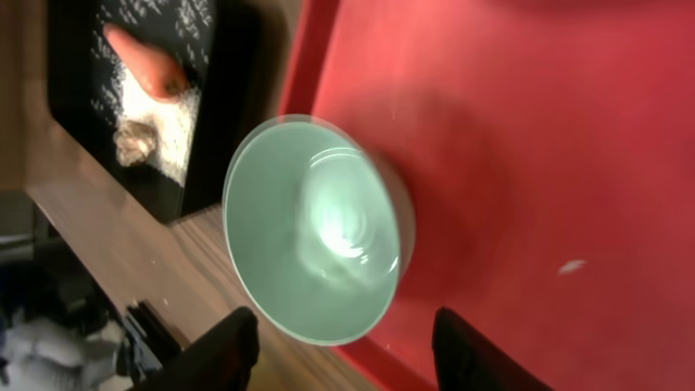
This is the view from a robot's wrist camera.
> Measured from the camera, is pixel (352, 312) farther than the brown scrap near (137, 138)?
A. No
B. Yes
A.
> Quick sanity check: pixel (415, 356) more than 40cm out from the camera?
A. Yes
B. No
B.
